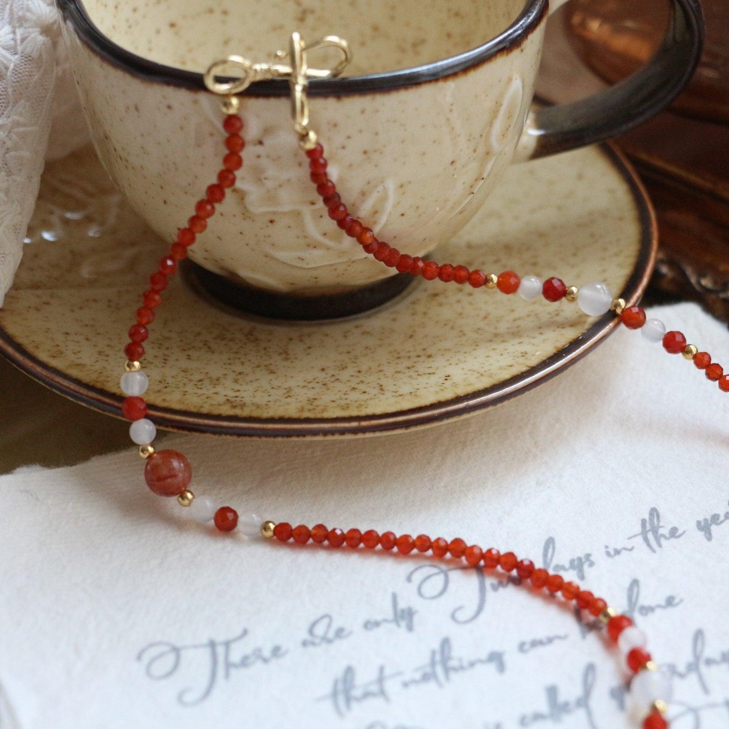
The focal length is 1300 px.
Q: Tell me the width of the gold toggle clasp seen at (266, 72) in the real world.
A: About 21 mm.
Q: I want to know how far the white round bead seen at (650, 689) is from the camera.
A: About 187 mm.
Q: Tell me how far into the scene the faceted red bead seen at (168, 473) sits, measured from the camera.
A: About 216 mm.
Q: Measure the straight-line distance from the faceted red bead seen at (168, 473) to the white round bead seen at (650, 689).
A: About 84 mm.
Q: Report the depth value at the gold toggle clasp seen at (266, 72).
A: About 199 mm.
